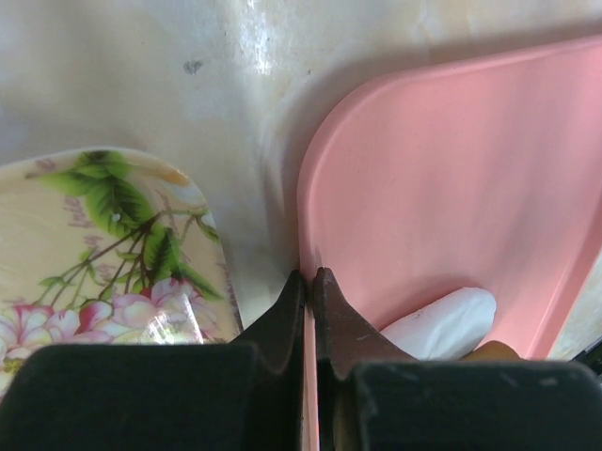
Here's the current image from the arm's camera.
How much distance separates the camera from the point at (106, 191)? About 100 mm
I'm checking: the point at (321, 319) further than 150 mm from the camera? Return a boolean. False
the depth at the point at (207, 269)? About 113 mm
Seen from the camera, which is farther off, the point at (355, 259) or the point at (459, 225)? The point at (459, 225)
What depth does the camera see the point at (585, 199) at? About 246 mm
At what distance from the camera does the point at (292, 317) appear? About 98 mm
